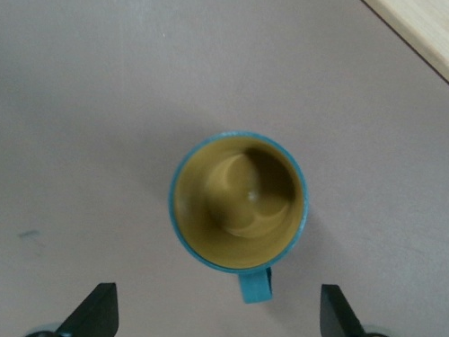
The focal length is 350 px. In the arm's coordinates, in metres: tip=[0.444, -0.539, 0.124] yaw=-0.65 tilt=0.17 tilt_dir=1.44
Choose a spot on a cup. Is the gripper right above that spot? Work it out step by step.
Cup: at (239, 198)
Where the gripper would land: (242, 254)
Offset right in the image ≈ -0.001 m
Offset up in the image ≈ 0.048 m
Image right, in the arm's axes = (cos(yaw), sin(yaw)) = (cos(-0.65), sin(-0.65)) = (0.796, -0.605)
Image up, in the arm's axes = (-sin(yaw), cos(yaw)) = (0.605, 0.796)
Move = offset right · image right + offset up · image up = -0.001 · (0.796, -0.605) + 0.048 · (0.605, 0.796) = (0.028, 0.039) m
Goal = tip + move = (0.444, -0.539) + (0.028, 0.039) = (0.472, -0.500) m
Distance to move = √(0.028² + 0.039²) = 0.048 m
Lined up (within 0.02 m)? 0.048 ≥ 0.02, so no
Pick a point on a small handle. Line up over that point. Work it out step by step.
Small handle: at (254, 283)
Where the gripper would land: (242, 254)
Offset right in the image ≈ 0.015 m
Offset up in the image ≈ -0.003 m
Image right, in the arm's axes = (cos(yaw), sin(yaw)) = (cos(-0.65), sin(-0.65)) = (0.796, -0.605)
Image up, in the arm's axes = (-sin(yaw), cos(yaw)) = (0.605, 0.796)
Move = offset right · image right + offset up · image up = 0.015 · (0.796, -0.605) + (-0.003) · (0.605, 0.796) = (0.010, -0.011) m
Goal = tip + move = (0.444, -0.539) + (0.010, -0.011) = (0.454, -0.550) m
Distance to move = √(0.010² + (-0.011)²) = 0.015 m
Lined up before the move (within 0.02 m)? 0.015 < 0.02, so yes
